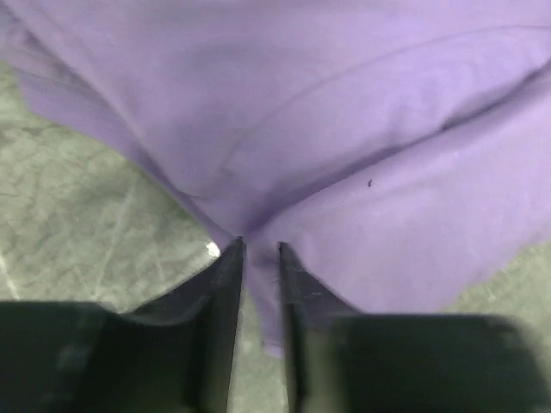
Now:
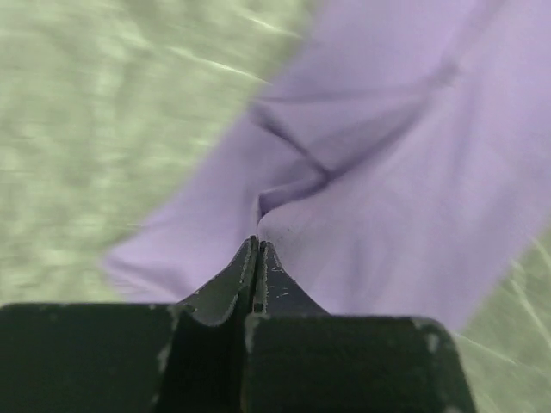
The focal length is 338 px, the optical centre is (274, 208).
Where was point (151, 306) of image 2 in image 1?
on the gripper
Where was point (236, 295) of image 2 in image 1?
on the gripper
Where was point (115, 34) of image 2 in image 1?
out of view
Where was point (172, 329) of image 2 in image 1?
on the gripper
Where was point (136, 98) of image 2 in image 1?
out of view
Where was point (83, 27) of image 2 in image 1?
out of view
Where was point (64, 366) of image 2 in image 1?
on the gripper
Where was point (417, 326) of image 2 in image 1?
on the gripper
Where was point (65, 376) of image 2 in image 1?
on the gripper
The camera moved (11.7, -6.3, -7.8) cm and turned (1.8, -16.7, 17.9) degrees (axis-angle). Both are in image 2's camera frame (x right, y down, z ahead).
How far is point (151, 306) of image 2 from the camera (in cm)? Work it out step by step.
Same point in image 1: it moves with the camera, so can't triangulate
Depth ≈ 3.4 cm
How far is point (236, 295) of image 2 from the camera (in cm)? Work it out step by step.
Same point in image 1: it moves with the camera, so can't triangulate
Depth ≈ 8.5 cm
